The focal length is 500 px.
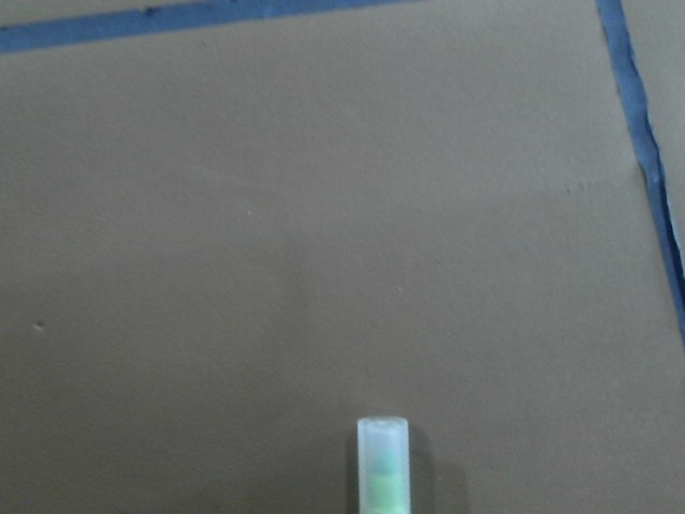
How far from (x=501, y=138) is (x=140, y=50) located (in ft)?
0.43

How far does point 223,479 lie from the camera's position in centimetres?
15.8

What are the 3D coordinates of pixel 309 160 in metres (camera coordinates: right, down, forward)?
(-0.011, -0.034, 0.172)

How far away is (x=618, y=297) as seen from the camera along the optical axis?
0.575 feet

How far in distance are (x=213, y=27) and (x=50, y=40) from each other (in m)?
0.06

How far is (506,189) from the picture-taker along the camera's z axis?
0.18 meters

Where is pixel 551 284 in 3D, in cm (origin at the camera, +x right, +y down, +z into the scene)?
(7.3, 0.9, 17.4)

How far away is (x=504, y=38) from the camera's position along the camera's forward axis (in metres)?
0.18

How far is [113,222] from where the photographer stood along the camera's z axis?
16.4 centimetres

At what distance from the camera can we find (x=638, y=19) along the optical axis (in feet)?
0.62

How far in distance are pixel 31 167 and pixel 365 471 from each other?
0.485ft

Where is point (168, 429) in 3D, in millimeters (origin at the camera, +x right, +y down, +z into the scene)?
(-55, 54, 158)

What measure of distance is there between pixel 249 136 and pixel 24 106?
76mm

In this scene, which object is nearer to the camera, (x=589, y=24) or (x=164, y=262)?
(x=164, y=262)

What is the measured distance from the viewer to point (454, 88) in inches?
7.05

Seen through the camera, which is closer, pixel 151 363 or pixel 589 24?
pixel 151 363

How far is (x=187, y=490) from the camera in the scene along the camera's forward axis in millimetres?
157

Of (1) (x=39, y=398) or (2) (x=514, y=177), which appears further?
(2) (x=514, y=177)

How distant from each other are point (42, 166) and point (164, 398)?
0.09 meters

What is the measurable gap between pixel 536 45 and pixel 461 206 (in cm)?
6.8

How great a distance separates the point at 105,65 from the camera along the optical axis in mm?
170
